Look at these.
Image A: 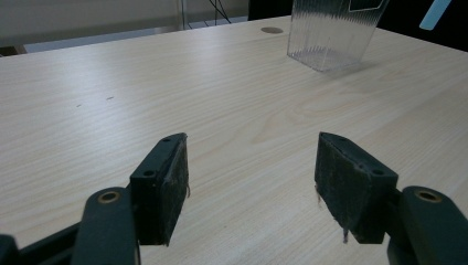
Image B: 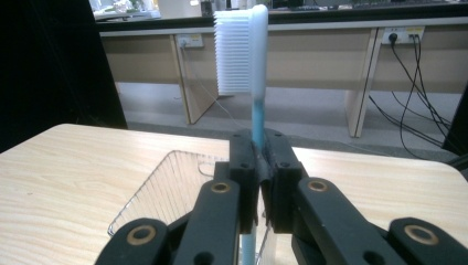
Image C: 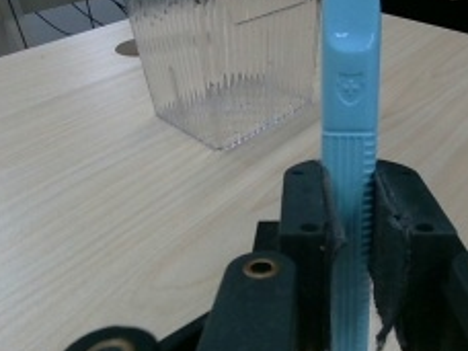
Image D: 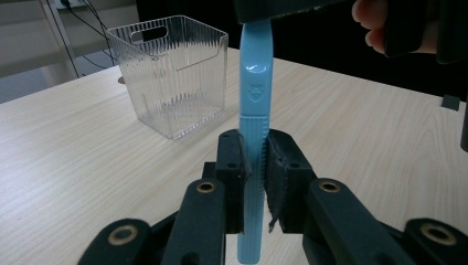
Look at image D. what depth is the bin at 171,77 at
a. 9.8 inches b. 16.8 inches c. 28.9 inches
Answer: a
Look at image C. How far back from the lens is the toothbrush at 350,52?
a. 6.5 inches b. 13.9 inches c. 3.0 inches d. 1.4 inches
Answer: c
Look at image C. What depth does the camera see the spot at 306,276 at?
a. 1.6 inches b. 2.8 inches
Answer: b
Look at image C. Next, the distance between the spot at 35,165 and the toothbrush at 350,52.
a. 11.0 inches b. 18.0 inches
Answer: a
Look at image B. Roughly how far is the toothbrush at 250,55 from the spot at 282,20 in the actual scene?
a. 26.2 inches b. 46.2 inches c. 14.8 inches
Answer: b
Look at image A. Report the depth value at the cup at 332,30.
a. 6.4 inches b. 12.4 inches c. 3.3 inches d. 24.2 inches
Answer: b
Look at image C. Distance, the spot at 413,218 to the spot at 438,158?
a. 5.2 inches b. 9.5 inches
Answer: b
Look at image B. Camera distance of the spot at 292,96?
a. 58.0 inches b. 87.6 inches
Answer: b
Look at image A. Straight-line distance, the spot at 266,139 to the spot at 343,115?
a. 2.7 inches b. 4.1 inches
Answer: b
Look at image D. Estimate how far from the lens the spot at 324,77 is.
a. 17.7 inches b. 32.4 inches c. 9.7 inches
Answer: a
